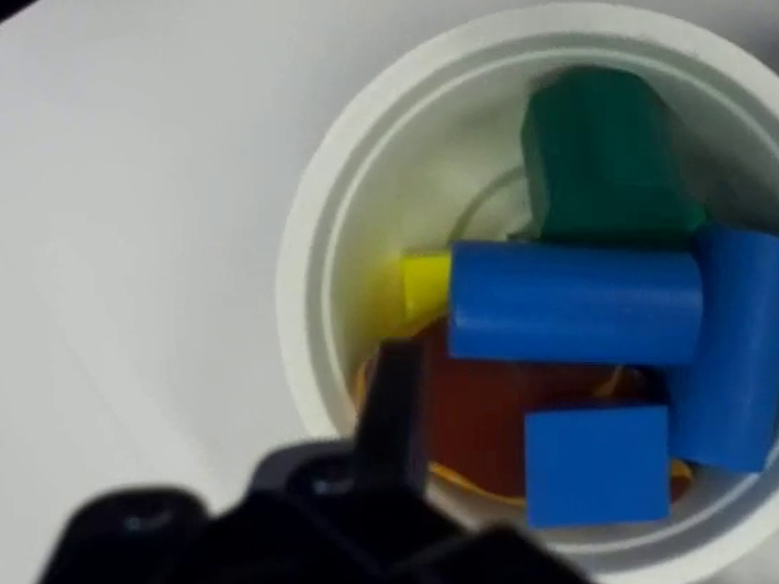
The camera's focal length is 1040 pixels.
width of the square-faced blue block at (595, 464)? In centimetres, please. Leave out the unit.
3.8
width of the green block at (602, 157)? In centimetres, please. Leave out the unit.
4.3
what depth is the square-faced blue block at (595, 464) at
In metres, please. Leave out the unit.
0.273
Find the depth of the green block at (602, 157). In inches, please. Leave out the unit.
10.6
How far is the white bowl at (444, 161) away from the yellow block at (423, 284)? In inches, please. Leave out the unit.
1.4
